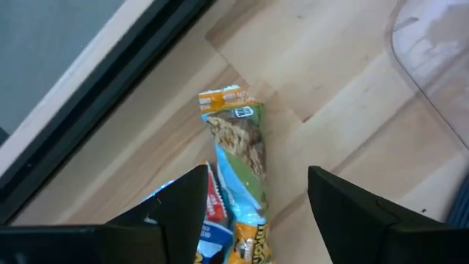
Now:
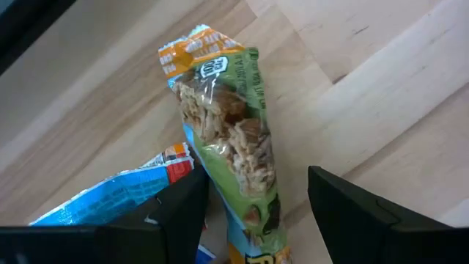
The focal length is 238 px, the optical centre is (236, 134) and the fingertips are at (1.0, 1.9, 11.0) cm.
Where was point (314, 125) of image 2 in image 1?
[293, 150]
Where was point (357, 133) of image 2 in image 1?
[322, 153]
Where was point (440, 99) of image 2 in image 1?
[378, 126]
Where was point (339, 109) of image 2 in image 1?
[309, 139]
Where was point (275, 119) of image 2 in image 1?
[267, 147]
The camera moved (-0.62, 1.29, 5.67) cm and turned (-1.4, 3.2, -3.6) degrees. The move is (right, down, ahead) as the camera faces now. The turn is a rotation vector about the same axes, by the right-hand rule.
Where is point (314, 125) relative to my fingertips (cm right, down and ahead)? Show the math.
Same point in image 1: (293, 150)
Lens distortion: small
Corrected for the turn = (293, 150) rotated by (1.4, -3.2, 3.6) degrees = (278, 147)
Disparity in x = 278 - 314 = -36 px
Pixels from centre = 278 - 236 = 42 px
Depth = (focal length × move right - pixels from centre × move ahead) / disparity = (238 × (-0.62) - 42 × 5.67) / (-36) = (-147.56 - 238.14) / (-36) = -385.7 / (-36) = 10.7 cm
Right of the camera = (x - centre x) × depth / focal length = (314 - 236) × 10.7 / 238 = 3.5 cm
Down from the camera = (y - centre y) × depth / focal length = (125 - 134) × 10.7 / 238 = -0.4 cm
Offset = (right, down, depth) - fingertips = (3.5, -0.4, 10.7) - (1.0, 1.9, 11.0) = (2.5, -2.3, -0.3) cm
Between the fingers? no
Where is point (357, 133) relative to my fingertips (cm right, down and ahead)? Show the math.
Same point in image 1: (322, 153)
Lens distortion: small
Corrected for the turn = (322, 153) rotated by (1.4, -3.2, 3.6) degrees = (306, 152)
Disparity in x = 306 - 357 = -51 px
Pixels from centre = 306 - 236 = 70 px
Depth = (focal length × move right - pixels from centre × move ahead) / disparity = (238 × (-0.62) - 70 × 5.67) / (-51) = (-147.56 - 396.9) / (-51) = -544.46 / (-51) = 10.7 cm
Right of the camera = (x - centre x) × depth / focal length = (357 - 236) × 10.7 / 238 = 5.4 cm
Down from the camera = (y - centre y) × depth / focal length = (133 - 134) × 10.7 / 238 = 0.0 cm
Offset = (right, down, depth) - fingertips = (5.4, 0.0, 10.7) - (1.0, 1.9, 11.0) = (4.4, -1.9, -0.3) cm
Between the fingers? no
